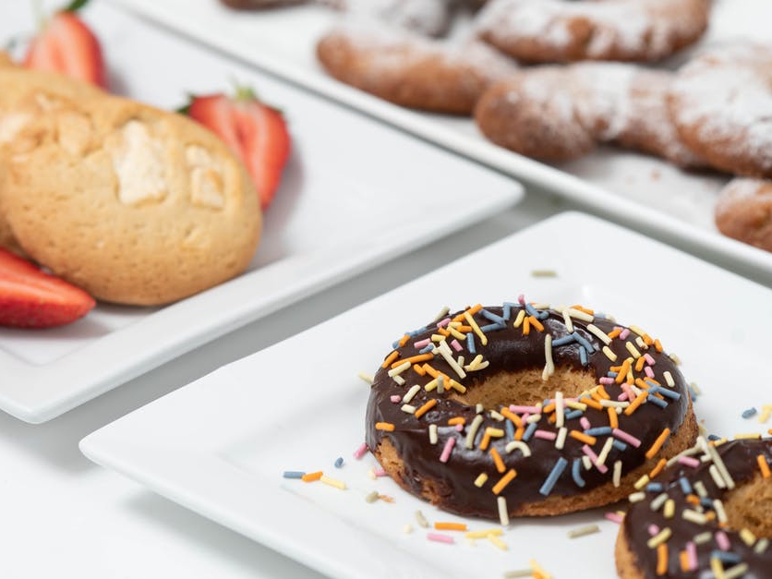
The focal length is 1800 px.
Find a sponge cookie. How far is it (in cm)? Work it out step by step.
Position in the image: (133, 203)
Opposite edges: (11, 172), (259, 235)
Span in pixels = sqrt((259 - 11)^2 + (235 - 172)^2) = 256 px
Real span ≈ 7.0 cm
Depth = focal length * real span / span in pixels = 1800 * 7.0 / 256 = 49.2 cm
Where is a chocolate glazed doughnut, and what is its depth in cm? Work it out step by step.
Position in the image: (512, 419)
Opposite edges: (367, 417), (692, 406)
Span in pixels = sqrt((692 - 367)^2 + (417 - 406)^2) = 325 px
Real span ≈ 7.3 cm
Depth = focal length * real span / span in pixels = 1800 * 7.3 / 325 = 40.4 cm
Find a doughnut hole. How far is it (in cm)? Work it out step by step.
Position in the image: (525, 387)
Opposite edges: (451, 396), (595, 379)
Span in pixels = sqrt((595 - 451)^2 + (396 - 379)^2) = 145 px
Real span ≈ 3.4 cm
Depth = focal length * real span / span in pixels = 1800 * 3.4 / 145 = 42.2 cm
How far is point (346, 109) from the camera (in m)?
0.60
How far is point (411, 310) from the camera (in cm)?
45.8
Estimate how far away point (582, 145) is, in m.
0.55
